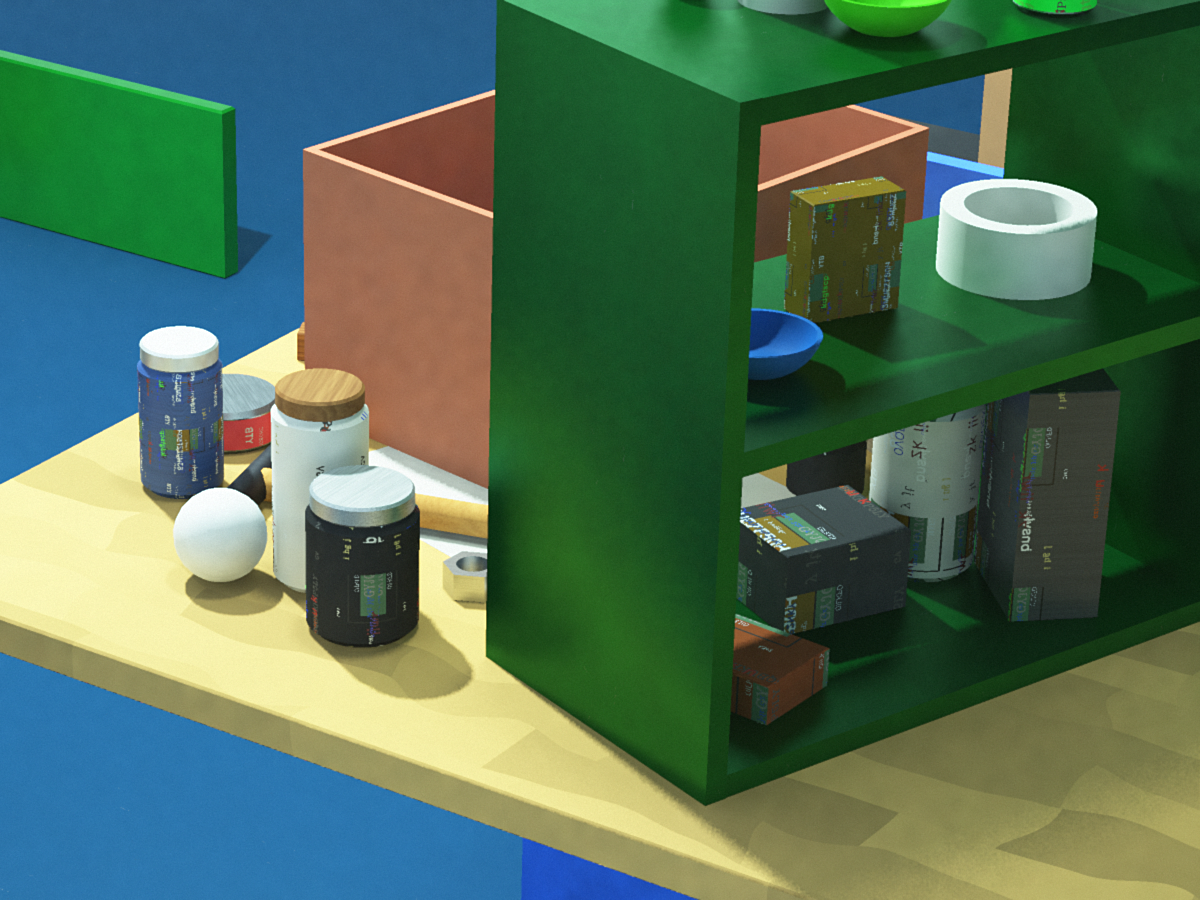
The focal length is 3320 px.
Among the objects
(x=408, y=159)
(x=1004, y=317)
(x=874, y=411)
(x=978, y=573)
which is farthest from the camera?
(x=408, y=159)

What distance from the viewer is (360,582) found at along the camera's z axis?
226.2 cm

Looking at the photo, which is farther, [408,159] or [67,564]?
[408,159]

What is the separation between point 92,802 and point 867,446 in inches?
59.15

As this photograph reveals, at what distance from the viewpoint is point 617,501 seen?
2.110m

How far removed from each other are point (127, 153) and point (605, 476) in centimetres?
331.8

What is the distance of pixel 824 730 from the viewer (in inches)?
85.43

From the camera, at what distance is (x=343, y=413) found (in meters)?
2.305

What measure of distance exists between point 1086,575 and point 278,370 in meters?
0.744

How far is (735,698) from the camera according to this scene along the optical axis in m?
2.181

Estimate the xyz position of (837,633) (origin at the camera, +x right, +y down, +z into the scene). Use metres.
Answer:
(0.164, 0.127, 2.294)

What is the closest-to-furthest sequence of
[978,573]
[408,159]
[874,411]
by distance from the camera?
1. [874,411]
2. [978,573]
3. [408,159]

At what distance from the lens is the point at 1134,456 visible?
94.04 inches

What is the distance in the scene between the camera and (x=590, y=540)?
2146 mm

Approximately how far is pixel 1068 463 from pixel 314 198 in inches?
25.54

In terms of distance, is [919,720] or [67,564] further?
[67,564]

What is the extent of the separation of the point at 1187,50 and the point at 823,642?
1.551 feet

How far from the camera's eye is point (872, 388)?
6.935 ft

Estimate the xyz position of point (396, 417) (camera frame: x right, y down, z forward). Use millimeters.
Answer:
(-158, -25, 2576)

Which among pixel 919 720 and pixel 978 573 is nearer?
pixel 919 720

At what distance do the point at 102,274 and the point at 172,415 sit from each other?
288.7cm

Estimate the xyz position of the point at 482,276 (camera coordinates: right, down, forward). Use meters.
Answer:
(-0.087, -0.129, 2.461)

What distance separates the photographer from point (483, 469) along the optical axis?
2.524 m
